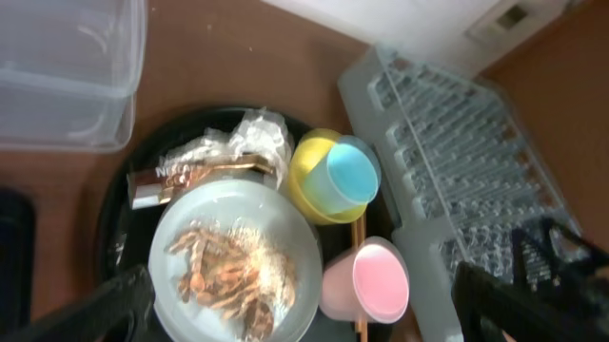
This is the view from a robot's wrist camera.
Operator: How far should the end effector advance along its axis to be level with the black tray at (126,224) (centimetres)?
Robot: approx. 16.5 cm
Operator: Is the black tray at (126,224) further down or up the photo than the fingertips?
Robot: up
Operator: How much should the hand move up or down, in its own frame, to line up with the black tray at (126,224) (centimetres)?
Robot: down 10.0 cm
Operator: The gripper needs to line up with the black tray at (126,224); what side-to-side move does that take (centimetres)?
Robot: left 16.8 cm
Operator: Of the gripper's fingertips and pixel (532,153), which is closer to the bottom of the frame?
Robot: the gripper's fingertips
